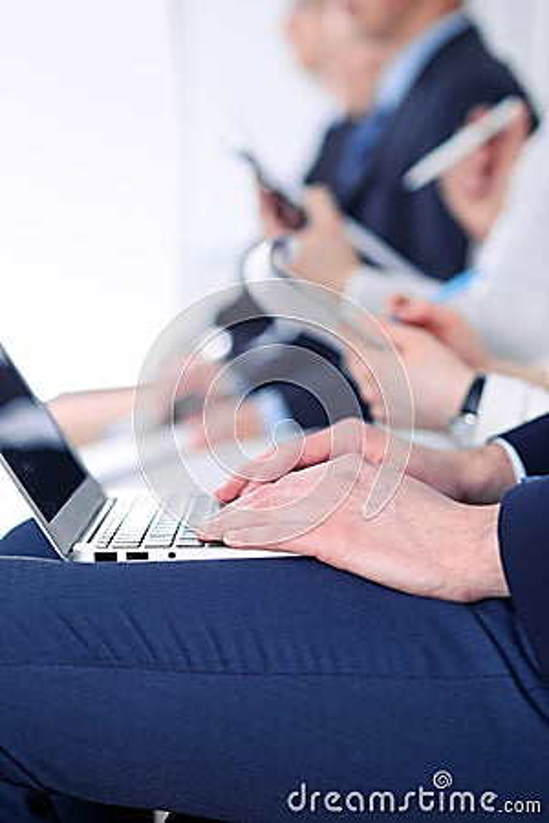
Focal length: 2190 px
Comparing the spot at pixel x=504, y=630 with the blue necktie @ x=357, y=152, the object at greater depth is the blue necktie @ x=357, y=152.
Comparing the spot at pixel x=226, y=523 with the dark suit jacket @ x=387, y=192, the object at greater depth is the dark suit jacket @ x=387, y=192.
A string stretched from the dark suit jacket @ x=387, y=192 to the blue necktie @ x=357, y=152 would measure 9 cm.
In camera coordinates, the shirt collar @ x=416, y=59 has a depth of 320 cm.
